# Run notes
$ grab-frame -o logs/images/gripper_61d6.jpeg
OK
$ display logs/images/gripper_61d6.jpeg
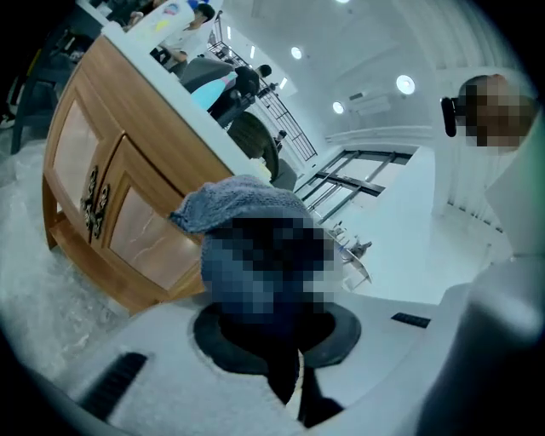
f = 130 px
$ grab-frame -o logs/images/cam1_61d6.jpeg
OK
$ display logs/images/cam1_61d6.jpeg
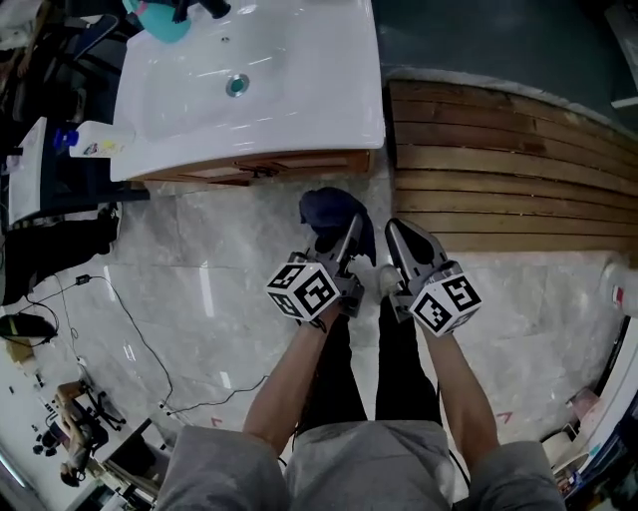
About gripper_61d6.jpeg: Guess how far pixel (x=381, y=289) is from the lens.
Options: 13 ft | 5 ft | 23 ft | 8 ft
5 ft

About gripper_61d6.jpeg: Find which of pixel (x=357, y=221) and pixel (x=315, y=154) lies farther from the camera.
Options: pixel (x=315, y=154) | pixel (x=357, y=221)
pixel (x=315, y=154)

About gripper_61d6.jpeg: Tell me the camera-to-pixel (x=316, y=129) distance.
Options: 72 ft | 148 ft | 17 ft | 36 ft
17 ft

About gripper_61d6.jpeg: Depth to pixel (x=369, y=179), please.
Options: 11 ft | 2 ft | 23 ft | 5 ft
11 ft

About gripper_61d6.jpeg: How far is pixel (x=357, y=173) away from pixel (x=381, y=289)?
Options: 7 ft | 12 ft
12 ft

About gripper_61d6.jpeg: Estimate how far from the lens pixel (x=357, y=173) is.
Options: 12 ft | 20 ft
12 ft

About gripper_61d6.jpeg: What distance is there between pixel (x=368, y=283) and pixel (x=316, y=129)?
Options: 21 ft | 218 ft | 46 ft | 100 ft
21 ft

